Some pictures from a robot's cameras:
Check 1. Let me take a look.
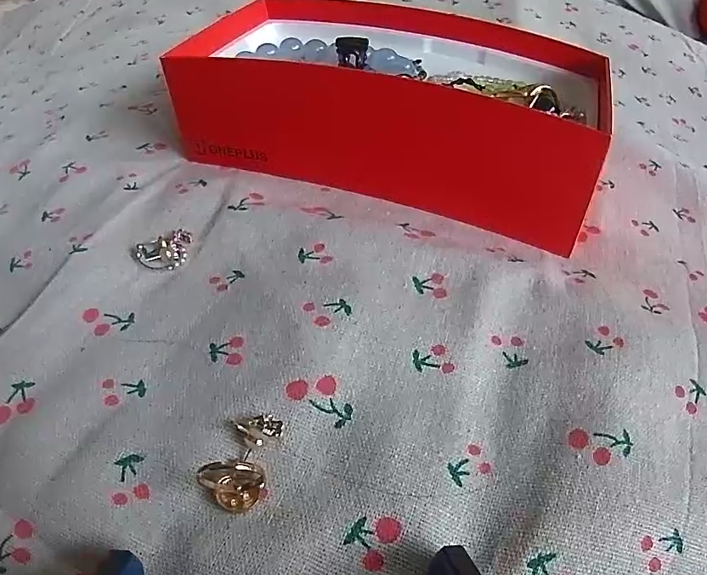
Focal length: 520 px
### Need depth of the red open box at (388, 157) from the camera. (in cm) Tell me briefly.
19.8 centimetres or so.

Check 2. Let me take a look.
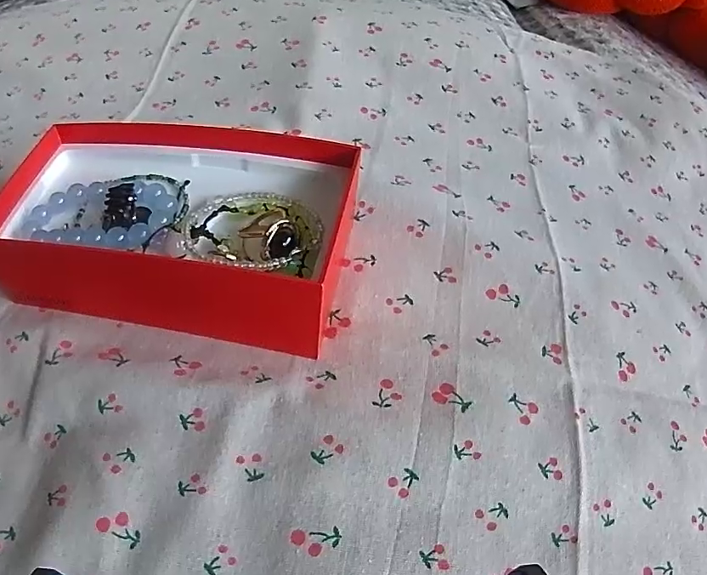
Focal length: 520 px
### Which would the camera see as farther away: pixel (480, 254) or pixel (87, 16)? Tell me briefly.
Pixel (87, 16).

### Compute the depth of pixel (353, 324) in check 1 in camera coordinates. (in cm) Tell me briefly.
Looks like 15.6 centimetres.

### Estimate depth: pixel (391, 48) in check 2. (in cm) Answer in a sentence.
Pixel (391, 48) in check 2 sits about 41.2 centimetres away.

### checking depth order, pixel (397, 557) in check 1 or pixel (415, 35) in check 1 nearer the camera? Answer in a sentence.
Pixel (397, 557) in check 1 is in front.

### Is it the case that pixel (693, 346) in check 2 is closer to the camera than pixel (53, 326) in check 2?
No

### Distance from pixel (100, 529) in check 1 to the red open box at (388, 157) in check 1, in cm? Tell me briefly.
Approximately 16.0 centimetres.

